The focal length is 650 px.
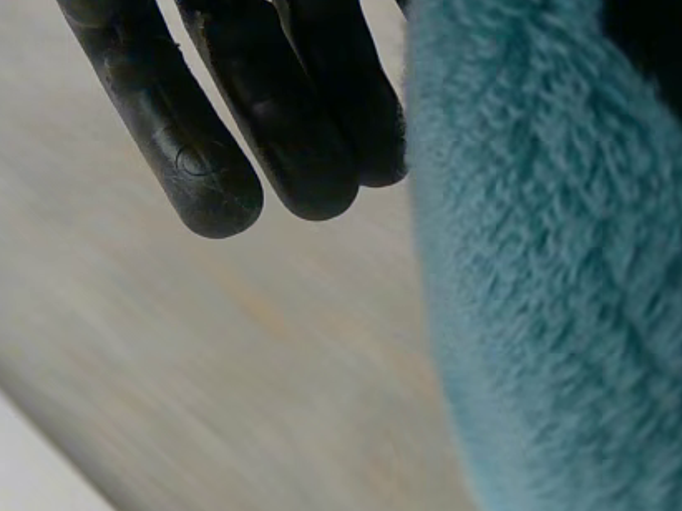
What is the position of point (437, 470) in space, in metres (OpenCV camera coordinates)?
(0.082, 0.181, 0.553)

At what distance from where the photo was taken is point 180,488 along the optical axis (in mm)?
591

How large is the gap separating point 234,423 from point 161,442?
6.9cm

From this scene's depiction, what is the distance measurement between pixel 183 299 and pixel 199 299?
0.016 m

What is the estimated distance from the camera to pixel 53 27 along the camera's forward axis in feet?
2.085

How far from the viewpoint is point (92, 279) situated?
24.25 inches

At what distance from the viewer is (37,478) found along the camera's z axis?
1.960 ft

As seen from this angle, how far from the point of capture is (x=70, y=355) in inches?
24.24

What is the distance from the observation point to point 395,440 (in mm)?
560

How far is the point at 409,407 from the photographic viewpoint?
0.559 metres

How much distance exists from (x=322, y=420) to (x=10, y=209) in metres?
0.354

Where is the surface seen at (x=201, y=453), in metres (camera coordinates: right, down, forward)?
(-0.121, 0.174, 0.589)

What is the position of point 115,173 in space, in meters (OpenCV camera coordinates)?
(-0.208, -0.077, 0.617)

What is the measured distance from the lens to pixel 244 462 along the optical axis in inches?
22.92

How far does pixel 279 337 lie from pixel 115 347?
0.152 meters

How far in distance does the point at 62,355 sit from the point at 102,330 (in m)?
0.044

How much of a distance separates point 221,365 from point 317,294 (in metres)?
0.107

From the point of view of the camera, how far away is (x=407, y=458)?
55.7cm
